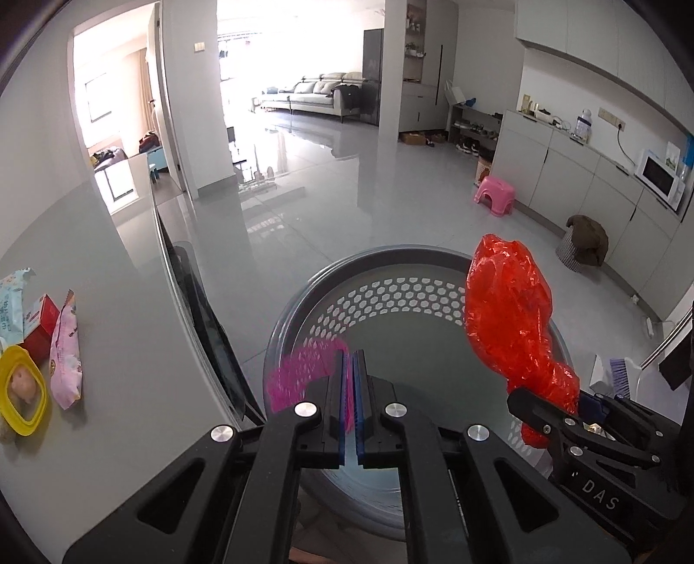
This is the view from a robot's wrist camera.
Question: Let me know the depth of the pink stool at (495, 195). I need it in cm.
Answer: I'd say 173.9 cm.

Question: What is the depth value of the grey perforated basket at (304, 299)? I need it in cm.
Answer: Roughly 21.3 cm.

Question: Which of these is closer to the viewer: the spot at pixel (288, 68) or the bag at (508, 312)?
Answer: The bag at (508, 312) is nearer the lens.

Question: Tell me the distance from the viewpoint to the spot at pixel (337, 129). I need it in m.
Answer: Maybe 3.441 m.

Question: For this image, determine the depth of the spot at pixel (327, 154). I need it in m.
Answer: It's 2.574 m away.

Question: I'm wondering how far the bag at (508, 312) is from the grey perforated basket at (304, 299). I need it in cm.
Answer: That's roughly 15.0 cm.

